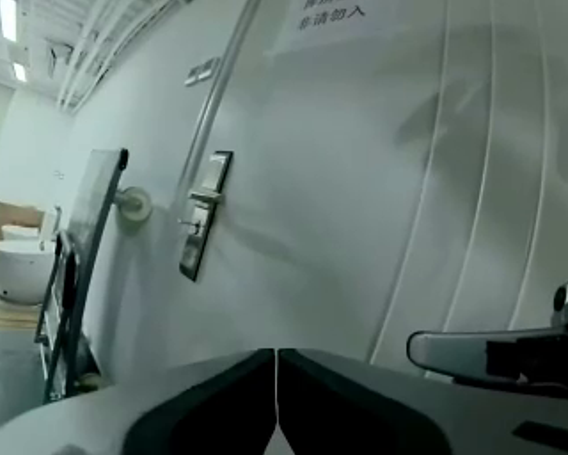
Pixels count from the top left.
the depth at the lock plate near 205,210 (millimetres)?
approximately 633 mm
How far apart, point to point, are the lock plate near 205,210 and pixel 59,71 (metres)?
approximately 4.636 m
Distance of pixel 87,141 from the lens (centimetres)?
approximately 239.7 cm
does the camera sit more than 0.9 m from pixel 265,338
no
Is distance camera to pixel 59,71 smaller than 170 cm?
no
